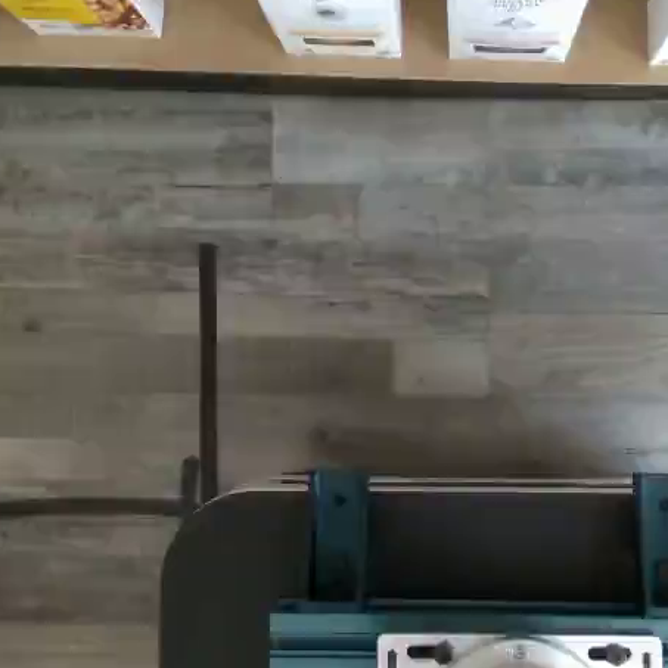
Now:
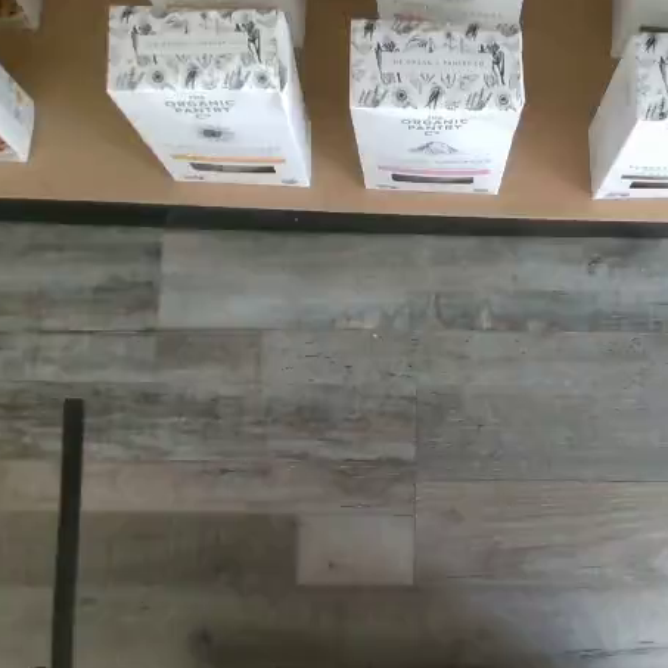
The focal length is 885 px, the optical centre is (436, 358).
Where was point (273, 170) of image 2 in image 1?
[372, 43]
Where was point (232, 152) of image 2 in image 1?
[340, 28]
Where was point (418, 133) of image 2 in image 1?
[501, 10]
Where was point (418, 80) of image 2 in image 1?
out of view
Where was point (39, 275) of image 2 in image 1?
[171, 137]
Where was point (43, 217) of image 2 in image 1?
[173, 86]
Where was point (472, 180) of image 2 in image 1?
[544, 50]
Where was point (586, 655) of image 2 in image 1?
[628, 452]
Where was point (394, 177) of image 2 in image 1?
[476, 48]
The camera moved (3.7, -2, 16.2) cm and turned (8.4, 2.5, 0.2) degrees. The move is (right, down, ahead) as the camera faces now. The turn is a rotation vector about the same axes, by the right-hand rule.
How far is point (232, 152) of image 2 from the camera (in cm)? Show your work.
Match in image 1: (340, 28)
Lens distortion: small
Without the rotation = (340, 28) rotated by (-8.4, -2.5, -0.2) degrees = (305, 168)
Parallax in x = 305 - 232 = 73 px
Pixels from centre = 305 - 436 = -131 px
Depth = (focal length * move right - pixels from centre * move ahead) / parallax = (885 * 3.7 - (-131) * 16.2) / 73 = (3274.5 - (-2122.2)) / 73 = 5396.7 / 73 = 73.9 cm
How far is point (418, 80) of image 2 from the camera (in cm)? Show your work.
Match in image 1: out of view, so can't triangulate
Depth ~ 62.4 cm
